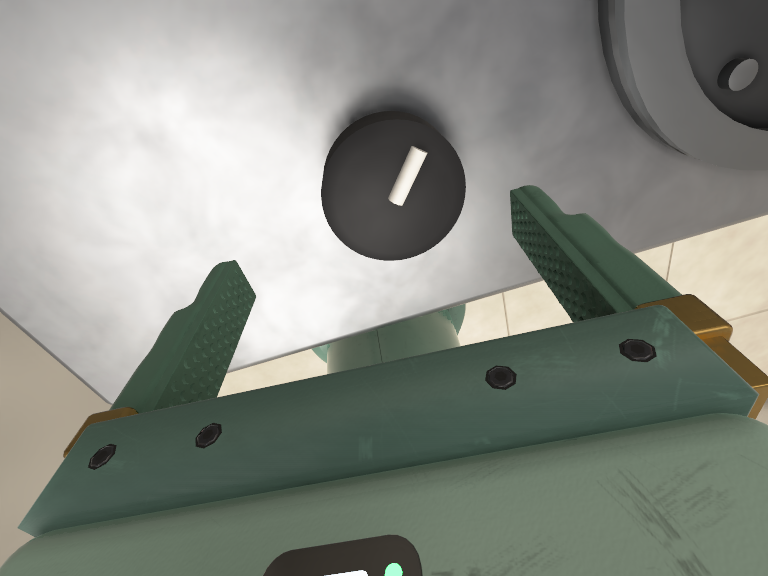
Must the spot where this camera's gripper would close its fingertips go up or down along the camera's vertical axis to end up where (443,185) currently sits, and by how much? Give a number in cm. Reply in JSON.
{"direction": "up", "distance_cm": 4.5}

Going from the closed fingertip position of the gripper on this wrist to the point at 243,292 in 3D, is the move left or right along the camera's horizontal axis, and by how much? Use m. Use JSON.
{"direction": "left", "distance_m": 0.053}

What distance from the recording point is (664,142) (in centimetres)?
24.7

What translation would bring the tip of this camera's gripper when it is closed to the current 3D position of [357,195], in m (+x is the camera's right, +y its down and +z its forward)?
(-0.012, -0.038, 0.070)

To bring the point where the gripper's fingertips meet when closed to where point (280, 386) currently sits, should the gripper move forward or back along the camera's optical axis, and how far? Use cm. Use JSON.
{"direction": "back", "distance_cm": 8.2}

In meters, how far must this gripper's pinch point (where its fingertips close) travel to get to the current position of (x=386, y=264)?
0.141

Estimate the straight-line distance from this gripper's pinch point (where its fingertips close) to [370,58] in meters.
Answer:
0.131

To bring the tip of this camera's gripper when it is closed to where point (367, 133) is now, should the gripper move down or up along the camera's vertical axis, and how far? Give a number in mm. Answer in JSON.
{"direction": "up", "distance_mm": 69}

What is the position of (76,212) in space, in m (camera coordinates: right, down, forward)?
(-0.205, -0.050, 0.247)

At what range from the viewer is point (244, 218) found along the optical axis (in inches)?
10.25

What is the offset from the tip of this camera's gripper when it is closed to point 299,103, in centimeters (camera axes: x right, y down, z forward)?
(-4.7, -9.4, 7.2)

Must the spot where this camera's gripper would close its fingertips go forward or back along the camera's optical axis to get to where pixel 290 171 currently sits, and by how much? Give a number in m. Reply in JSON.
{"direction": "forward", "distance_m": 0.094}

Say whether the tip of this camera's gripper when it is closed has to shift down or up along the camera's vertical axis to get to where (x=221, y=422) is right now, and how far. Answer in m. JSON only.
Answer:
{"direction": "down", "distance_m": 0.041}

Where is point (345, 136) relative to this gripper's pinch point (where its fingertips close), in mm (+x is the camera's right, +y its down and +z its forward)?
(-18, -71, 63)

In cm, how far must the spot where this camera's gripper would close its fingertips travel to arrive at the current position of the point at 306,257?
14.2

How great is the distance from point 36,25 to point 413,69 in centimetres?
19.9

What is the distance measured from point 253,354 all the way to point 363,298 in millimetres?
114

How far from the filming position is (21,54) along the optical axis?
0.198 metres

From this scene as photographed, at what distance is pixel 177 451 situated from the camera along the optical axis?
0.208 ft

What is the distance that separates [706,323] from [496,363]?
0.144 feet
